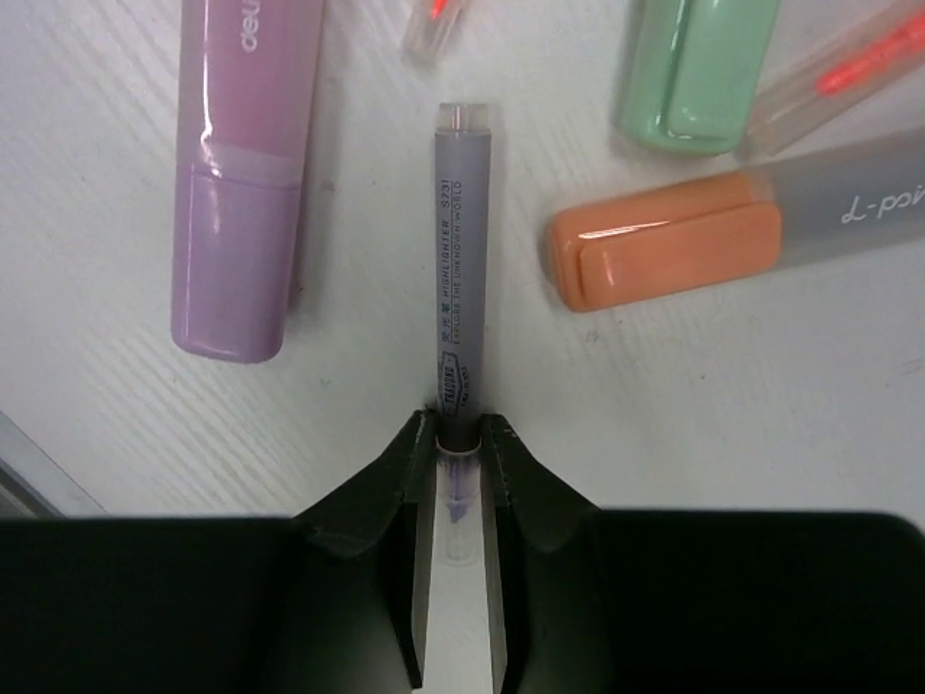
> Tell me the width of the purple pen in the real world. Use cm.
Approx. 1cm.
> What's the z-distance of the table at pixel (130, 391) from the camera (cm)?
Approx. 14cm.
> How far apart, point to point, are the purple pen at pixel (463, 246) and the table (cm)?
Approx. 9cm.
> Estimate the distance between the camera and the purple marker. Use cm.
Approx. 11cm.
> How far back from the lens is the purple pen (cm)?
Approx. 12cm.
